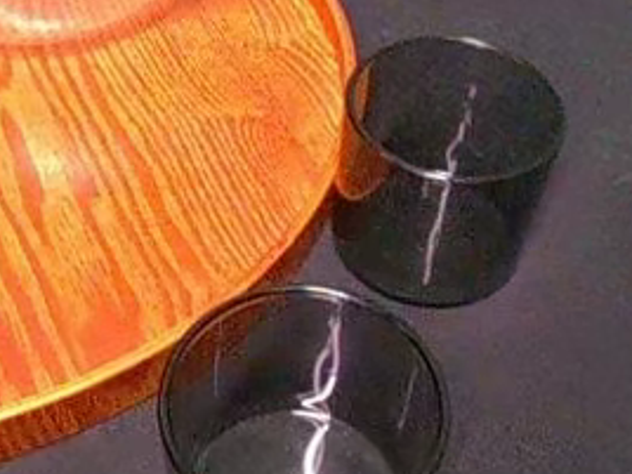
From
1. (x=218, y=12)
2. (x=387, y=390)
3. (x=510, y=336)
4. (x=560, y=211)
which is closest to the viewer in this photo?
(x=387, y=390)

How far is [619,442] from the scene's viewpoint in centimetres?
26.7

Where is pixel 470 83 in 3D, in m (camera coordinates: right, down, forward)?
(0.050, -0.050, 0.309)

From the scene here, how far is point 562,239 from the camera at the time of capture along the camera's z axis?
0.319 meters

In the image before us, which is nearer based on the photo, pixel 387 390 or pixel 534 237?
pixel 387 390

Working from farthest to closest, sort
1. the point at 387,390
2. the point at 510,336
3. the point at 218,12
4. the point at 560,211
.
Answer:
the point at 218,12 → the point at 560,211 → the point at 510,336 → the point at 387,390

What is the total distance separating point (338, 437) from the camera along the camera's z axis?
26.2 centimetres

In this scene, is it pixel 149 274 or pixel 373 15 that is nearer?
pixel 149 274

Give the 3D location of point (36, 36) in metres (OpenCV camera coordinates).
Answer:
(-0.106, -0.076, 0.355)

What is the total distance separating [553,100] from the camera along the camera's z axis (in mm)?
289

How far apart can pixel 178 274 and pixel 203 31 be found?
12.6 cm

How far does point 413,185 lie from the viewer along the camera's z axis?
0.871 ft

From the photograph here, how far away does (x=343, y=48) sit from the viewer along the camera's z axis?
36.1 centimetres

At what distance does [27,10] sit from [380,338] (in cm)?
19.8

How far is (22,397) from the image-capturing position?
0.264 meters

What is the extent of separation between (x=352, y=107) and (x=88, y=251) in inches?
3.87

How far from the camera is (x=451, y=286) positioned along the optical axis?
0.290m

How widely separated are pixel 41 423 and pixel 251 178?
0.119m

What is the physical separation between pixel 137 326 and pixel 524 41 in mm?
208

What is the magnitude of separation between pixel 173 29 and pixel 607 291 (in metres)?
0.199

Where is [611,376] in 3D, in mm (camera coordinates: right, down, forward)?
(90, 42, 282)

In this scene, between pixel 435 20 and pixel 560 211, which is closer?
pixel 560 211

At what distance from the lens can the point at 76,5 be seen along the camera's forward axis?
348mm
